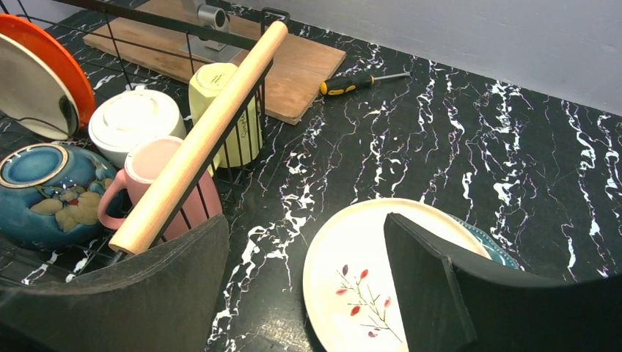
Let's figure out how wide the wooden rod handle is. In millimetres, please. 18 mm
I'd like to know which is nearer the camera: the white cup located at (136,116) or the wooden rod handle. The closer one is the wooden rod handle.
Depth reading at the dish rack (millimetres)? Somewhere near 341 mm.
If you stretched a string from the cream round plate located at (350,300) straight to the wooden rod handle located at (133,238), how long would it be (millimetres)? Roughly 225 mm in a straight line.
